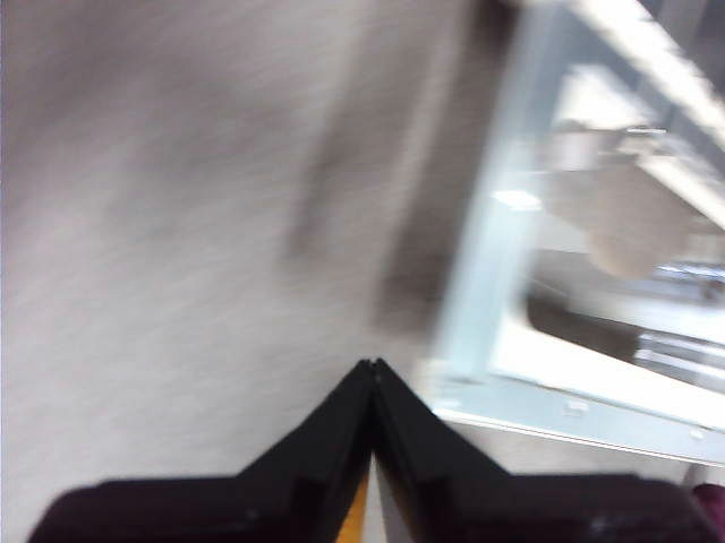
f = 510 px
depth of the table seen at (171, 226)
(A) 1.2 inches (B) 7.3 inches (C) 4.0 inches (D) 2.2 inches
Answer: (B)
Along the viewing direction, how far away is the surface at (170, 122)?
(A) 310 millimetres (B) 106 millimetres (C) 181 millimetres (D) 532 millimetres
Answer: (C)
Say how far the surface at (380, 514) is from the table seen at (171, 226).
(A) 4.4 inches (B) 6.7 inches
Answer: (B)
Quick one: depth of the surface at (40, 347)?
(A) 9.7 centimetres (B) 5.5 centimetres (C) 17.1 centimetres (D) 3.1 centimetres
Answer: (C)
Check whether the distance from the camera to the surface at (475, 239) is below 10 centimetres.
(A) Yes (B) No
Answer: (B)
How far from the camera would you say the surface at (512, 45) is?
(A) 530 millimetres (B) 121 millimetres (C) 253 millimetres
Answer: (C)
